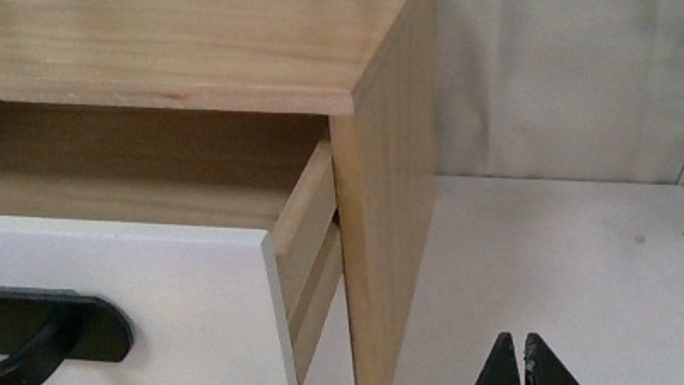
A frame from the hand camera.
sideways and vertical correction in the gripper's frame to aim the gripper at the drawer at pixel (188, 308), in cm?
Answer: 9.4 left and 7.8 down
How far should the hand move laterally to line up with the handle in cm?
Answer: 16.4 left
